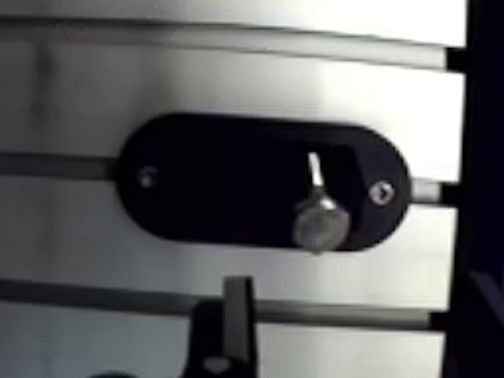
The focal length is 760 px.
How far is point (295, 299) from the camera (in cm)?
28.3
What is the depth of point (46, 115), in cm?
26.8
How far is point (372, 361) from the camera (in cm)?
28.9
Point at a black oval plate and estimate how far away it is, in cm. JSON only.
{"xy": [180, 177], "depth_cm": 26.1}
